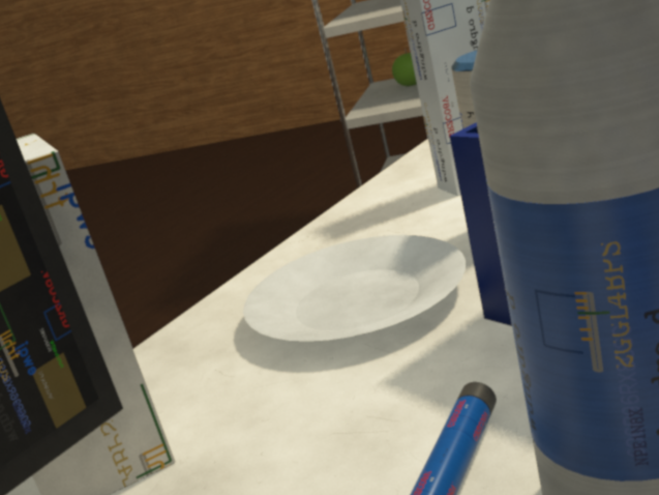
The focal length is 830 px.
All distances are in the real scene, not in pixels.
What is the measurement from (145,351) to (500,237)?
1.189 ft

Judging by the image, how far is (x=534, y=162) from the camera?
0.873ft

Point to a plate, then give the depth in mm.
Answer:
[354, 288], 599 mm

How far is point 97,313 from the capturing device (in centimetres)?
41.6

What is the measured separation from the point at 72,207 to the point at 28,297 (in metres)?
0.089

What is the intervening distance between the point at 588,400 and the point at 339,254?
36.0 cm

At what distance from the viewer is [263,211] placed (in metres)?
2.841

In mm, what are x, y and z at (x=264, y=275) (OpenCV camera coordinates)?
(-53, 23, 672)

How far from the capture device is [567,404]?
0.987 feet

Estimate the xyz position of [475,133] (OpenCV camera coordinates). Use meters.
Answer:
(0.084, -0.066, 0.482)

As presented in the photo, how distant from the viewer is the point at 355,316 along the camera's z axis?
558mm

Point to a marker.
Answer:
[442,474]

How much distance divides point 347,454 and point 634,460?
0.165m

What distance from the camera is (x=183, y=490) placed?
43.0cm

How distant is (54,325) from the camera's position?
0.328 m

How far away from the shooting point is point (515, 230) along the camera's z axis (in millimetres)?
285
